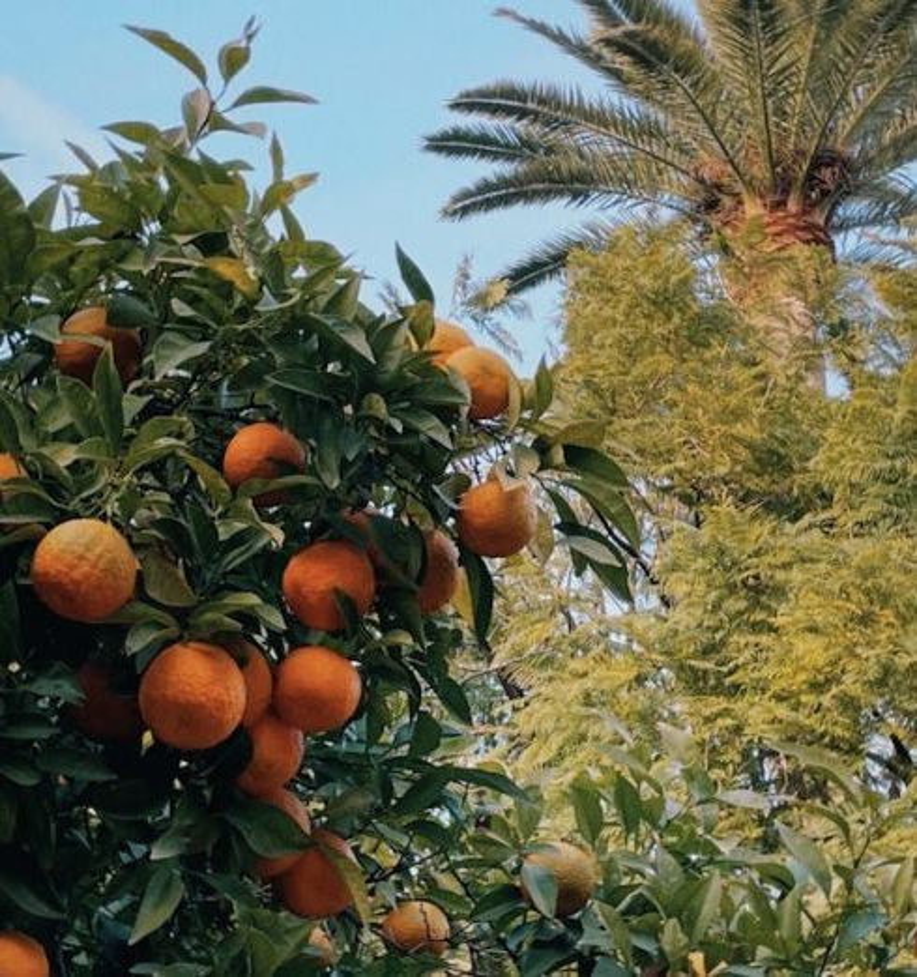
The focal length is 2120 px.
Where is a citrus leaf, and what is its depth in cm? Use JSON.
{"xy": [173, 49], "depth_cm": 167.7}
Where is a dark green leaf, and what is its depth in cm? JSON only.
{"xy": [109, 397], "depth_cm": 157.0}
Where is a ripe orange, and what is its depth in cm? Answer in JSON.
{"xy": [85, 569], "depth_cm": 154.3}
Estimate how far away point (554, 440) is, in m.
1.635
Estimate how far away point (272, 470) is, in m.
1.601
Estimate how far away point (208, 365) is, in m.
1.637
